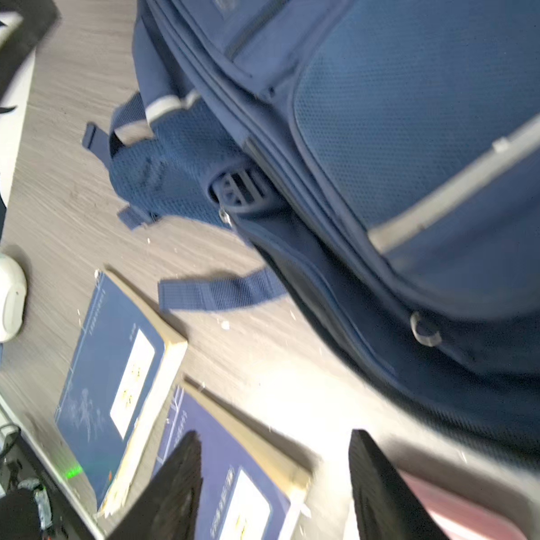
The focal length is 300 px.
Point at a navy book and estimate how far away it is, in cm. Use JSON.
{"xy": [129, 351], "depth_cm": 28.2}
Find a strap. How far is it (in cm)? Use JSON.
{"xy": [192, 295], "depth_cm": 26.1}
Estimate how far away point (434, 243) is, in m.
0.121
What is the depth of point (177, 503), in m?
0.072
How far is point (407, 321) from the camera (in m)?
0.141
